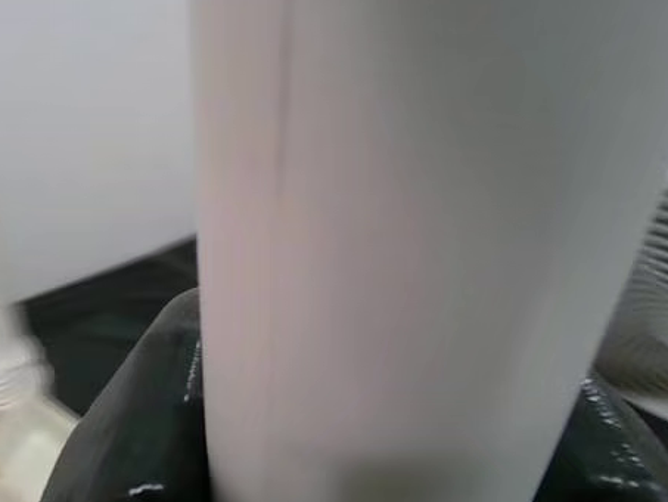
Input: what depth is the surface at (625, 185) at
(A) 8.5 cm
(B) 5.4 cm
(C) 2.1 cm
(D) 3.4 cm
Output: (B)
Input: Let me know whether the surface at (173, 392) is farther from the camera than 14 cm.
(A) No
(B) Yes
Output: (A)
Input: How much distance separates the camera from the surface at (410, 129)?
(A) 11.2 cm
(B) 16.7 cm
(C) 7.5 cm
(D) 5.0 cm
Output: (D)
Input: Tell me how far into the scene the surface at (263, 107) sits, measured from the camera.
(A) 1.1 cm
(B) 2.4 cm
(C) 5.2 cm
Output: (C)
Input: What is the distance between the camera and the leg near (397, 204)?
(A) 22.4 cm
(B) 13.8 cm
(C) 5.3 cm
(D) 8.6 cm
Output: (C)
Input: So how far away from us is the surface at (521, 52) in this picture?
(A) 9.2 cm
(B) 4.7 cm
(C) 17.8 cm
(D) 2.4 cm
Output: (B)
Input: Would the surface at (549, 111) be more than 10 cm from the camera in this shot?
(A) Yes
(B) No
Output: (B)
